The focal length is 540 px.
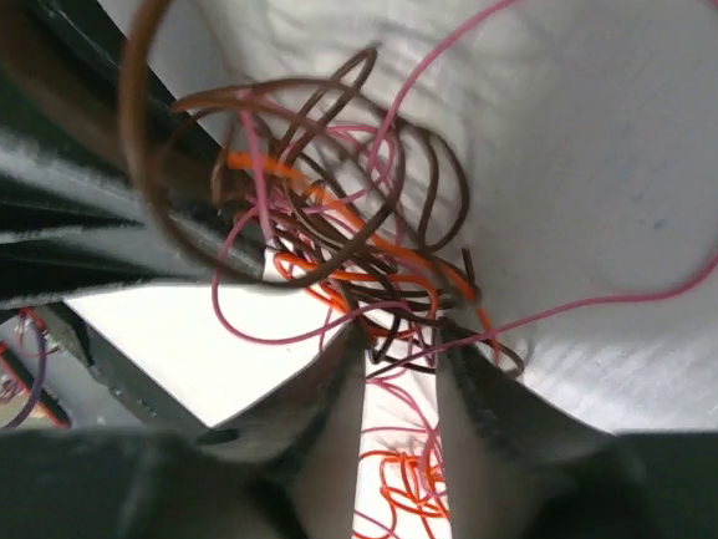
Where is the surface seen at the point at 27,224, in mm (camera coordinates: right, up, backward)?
(-75, 10, -127)

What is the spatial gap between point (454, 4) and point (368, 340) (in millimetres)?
86

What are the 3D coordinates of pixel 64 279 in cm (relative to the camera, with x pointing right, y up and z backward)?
(-7.3, -0.2, -13.8)

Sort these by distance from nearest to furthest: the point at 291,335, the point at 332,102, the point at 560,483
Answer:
the point at 560,483 → the point at 332,102 → the point at 291,335

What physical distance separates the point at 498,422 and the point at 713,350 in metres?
0.06

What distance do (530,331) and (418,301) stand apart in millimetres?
30

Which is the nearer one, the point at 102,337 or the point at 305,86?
the point at 305,86

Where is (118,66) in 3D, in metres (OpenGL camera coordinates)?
(-0.054, 0.046, -0.124)

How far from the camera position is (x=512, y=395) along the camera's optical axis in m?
0.09

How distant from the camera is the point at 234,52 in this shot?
0.14 m

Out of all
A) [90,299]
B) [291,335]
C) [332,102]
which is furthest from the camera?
[90,299]

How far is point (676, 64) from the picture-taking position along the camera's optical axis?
8.0 cm

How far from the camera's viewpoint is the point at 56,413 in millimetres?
750

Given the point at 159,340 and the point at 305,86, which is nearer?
the point at 305,86

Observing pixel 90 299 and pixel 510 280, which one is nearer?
pixel 510 280

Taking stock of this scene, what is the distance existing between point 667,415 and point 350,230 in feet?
0.29

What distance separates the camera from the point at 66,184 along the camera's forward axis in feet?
0.39

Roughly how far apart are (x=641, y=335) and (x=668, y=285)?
16mm

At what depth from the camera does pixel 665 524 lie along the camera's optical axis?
0.03 m

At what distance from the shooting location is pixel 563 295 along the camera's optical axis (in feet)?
0.40

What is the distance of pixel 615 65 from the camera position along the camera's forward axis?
8.6cm

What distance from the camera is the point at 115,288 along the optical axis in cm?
14.3
